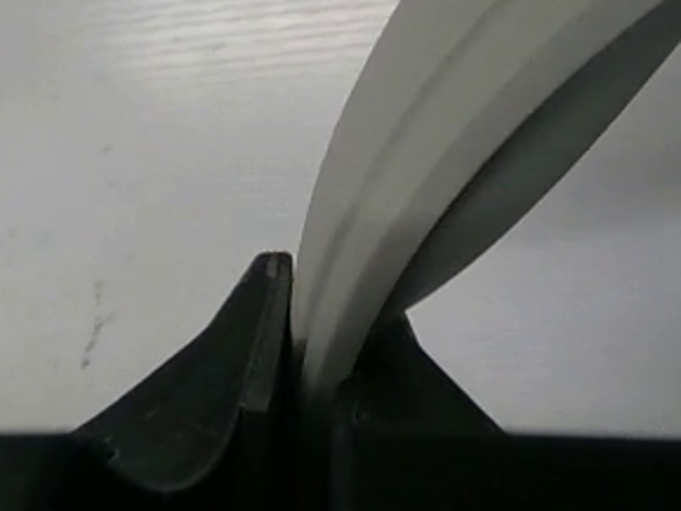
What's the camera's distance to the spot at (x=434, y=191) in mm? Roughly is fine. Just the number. 84
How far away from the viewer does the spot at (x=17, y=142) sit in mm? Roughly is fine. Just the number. 388
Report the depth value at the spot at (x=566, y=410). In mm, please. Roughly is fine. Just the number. 361
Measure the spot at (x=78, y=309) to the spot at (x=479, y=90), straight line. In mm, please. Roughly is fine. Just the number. 344
